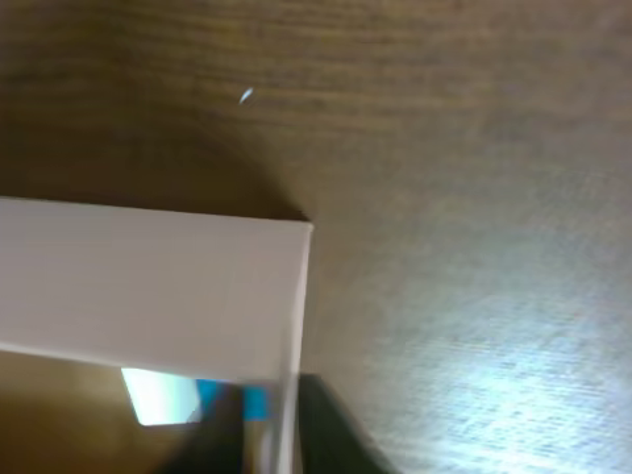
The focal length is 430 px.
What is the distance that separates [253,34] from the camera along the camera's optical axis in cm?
15.1

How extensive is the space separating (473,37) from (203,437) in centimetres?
14.9

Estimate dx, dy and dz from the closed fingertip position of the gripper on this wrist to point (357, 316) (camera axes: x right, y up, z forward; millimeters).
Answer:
(27, 1, 90)

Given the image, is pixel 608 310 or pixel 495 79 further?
pixel 608 310

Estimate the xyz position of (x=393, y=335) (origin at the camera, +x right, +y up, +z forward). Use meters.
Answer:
(0.032, -0.042, 0.186)

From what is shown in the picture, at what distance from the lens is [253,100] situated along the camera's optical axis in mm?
158

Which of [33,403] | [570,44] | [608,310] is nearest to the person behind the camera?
[570,44]

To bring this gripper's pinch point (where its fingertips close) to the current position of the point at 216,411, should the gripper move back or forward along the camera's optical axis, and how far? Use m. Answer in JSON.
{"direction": "back", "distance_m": 0.024}

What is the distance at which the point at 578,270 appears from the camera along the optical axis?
0.17m

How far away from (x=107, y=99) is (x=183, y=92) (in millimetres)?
31

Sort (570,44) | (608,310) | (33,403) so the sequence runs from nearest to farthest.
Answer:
(570,44) < (608,310) < (33,403)

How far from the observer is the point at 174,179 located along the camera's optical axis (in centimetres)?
16.8

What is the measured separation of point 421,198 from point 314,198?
41 mm

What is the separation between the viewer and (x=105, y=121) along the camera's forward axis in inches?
6.39

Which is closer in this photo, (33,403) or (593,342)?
(593,342)

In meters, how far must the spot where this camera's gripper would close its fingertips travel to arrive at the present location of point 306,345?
0.10

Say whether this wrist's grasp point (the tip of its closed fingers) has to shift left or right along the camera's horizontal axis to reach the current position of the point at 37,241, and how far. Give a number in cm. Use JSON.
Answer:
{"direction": "left", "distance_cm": 7.7}

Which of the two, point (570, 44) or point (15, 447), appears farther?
point (15, 447)

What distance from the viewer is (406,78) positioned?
15.5cm

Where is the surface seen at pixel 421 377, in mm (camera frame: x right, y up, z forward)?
(46, -61, 192)

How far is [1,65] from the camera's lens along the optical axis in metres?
0.16

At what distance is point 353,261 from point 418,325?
4.0cm

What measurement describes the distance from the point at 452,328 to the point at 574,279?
1.95 inches

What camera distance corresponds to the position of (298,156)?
164 millimetres

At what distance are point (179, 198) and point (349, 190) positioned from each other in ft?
0.23

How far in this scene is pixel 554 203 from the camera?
167 millimetres

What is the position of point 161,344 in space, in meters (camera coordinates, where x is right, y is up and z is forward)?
(-0.032, -0.022, 0.086)
